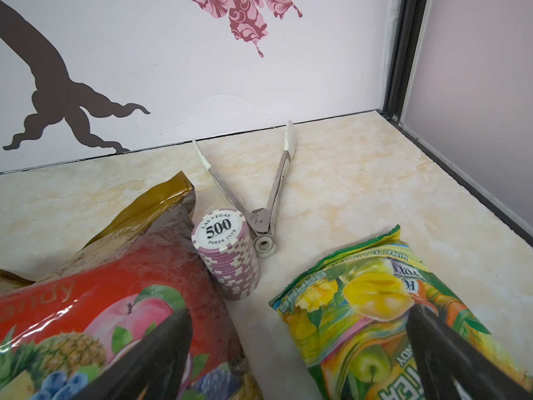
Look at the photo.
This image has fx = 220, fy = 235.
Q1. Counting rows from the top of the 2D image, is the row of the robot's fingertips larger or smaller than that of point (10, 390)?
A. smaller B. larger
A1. A

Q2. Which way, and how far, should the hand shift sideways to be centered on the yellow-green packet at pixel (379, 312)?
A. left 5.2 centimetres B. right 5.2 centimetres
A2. B

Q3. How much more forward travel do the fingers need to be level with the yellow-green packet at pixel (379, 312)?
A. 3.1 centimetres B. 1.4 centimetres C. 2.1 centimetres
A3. A

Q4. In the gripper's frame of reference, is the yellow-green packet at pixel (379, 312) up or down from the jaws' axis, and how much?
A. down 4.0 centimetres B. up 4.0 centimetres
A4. A

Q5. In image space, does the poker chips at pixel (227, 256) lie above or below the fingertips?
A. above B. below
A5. A

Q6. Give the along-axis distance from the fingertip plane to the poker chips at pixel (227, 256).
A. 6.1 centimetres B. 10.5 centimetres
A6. A

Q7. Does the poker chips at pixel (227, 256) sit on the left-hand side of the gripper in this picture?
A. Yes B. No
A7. A

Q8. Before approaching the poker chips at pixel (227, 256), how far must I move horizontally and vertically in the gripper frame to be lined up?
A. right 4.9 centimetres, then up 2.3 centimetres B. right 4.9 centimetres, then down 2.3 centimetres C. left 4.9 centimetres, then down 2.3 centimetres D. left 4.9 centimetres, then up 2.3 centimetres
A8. C

